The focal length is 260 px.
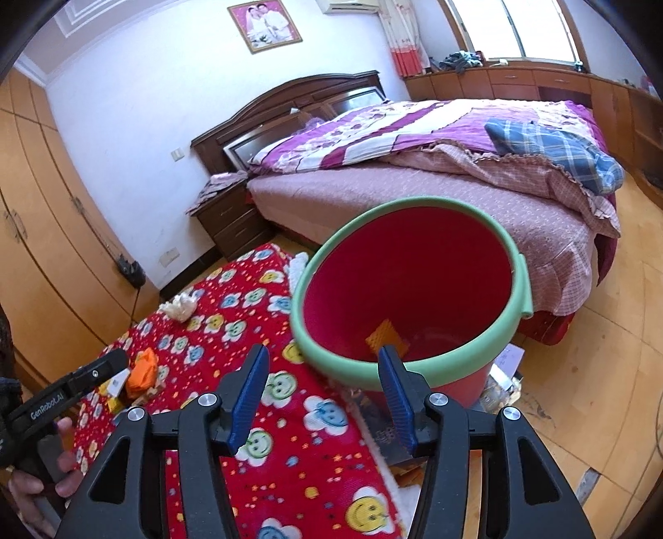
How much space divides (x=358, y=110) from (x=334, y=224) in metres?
1.732

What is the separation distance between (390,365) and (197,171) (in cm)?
213.3

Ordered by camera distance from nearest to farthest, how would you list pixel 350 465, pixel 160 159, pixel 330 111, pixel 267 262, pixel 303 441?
pixel 350 465, pixel 303 441, pixel 267 262, pixel 160 159, pixel 330 111

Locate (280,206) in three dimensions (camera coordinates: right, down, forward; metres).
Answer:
(-0.251, -0.424, 1.343)

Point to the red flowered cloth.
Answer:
[232, 314]

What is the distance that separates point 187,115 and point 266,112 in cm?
67.3

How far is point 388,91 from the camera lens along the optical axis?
2321 mm

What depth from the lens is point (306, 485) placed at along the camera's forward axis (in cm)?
13.8

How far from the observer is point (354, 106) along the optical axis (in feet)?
6.897

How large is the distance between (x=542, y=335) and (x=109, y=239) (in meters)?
2.268

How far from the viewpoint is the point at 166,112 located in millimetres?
1369

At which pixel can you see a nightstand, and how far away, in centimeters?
(228, 219), 168.0 centimeters

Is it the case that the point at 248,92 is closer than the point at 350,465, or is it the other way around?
the point at 350,465

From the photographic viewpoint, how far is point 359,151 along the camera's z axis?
946 mm

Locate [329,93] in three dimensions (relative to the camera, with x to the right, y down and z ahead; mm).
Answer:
(33, -1838, 1985)

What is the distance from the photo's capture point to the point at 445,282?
339mm

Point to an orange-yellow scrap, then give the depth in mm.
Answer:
(383, 337), 410 mm

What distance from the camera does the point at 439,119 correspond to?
104.2cm

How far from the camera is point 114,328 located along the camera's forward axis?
0.877 m

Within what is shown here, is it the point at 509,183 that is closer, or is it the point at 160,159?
the point at 509,183

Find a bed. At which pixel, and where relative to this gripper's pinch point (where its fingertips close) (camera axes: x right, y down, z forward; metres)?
(407, 181), offset (0.243, -0.342, 0.566)
